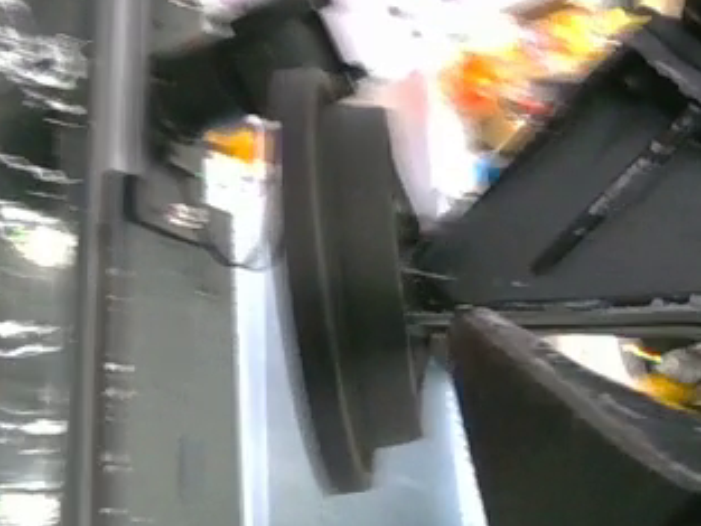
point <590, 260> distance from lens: 19.8 cm
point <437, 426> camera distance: 85.5 cm
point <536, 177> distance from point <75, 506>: 34.2 cm
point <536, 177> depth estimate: 20.5 cm
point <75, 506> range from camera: 45.1 cm
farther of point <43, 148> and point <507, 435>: point <43, 148>
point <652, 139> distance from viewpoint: 19.6 cm
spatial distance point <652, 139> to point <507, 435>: 9.6 cm
